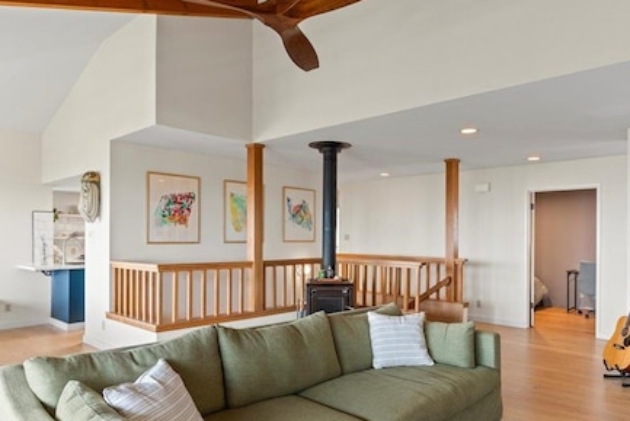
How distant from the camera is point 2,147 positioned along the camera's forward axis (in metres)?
6.87

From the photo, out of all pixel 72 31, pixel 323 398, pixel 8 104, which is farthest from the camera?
pixel 8 104

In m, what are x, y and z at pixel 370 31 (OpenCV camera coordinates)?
(0.52, -1.63, 4.28)

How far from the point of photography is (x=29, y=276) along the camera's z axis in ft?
22.9

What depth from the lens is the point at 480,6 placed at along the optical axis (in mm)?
3454

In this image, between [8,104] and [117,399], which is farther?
[8,104]

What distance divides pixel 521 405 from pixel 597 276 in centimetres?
326

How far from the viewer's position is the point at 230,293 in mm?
5366

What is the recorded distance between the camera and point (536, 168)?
6472 millimetres

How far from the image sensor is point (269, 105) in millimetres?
5358

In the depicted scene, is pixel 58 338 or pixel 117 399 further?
pixel 58 338

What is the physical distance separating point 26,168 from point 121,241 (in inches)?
102

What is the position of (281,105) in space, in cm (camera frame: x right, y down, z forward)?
(-36, -115, 521)

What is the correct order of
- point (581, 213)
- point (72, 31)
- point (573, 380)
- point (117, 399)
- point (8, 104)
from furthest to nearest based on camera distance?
point (581, 213)
point (8, 104)
point (72, 31)
point (573, 380)
point (117, 399)

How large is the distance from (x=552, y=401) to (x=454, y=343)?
1243 mm

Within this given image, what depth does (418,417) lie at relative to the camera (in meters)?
2.29

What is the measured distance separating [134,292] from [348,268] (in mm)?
3034

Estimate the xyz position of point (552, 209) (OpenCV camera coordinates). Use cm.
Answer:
(425, -2, 800)

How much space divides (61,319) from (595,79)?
7098 millimetres

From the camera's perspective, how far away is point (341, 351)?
2.92 m

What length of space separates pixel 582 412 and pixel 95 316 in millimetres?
5288

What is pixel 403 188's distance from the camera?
26.9 feet

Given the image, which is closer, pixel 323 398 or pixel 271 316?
pixel 323 398
